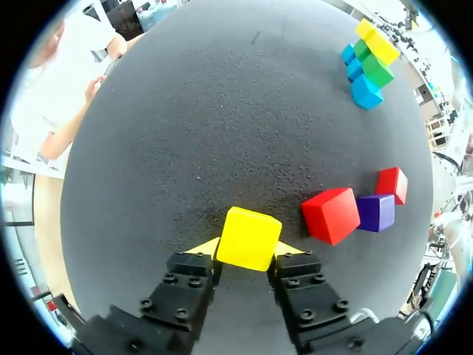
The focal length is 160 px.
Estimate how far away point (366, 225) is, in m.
0.104
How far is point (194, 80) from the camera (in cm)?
11.6
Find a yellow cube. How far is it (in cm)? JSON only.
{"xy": [250, 234], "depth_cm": 7.7}
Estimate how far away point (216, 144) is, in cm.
11.1
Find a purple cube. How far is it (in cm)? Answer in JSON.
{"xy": [375, 208], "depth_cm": 9.5}
